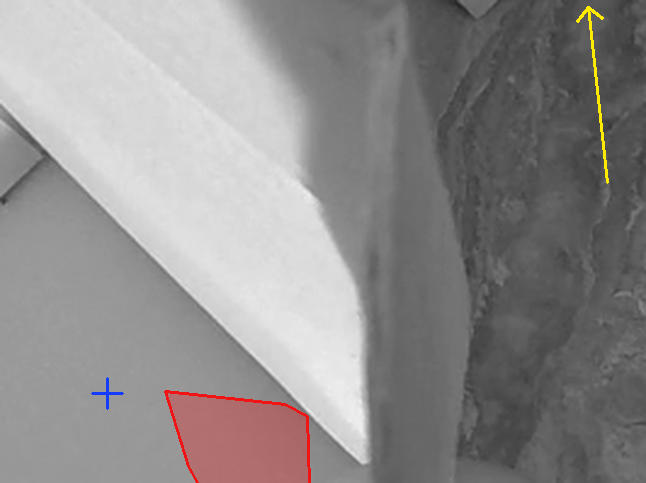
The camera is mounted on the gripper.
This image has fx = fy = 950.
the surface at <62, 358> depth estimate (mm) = 237
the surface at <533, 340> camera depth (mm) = 211
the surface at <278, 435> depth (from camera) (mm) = 218
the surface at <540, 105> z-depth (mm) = 227
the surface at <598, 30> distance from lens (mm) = 229
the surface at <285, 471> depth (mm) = 215
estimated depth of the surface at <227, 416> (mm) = 222
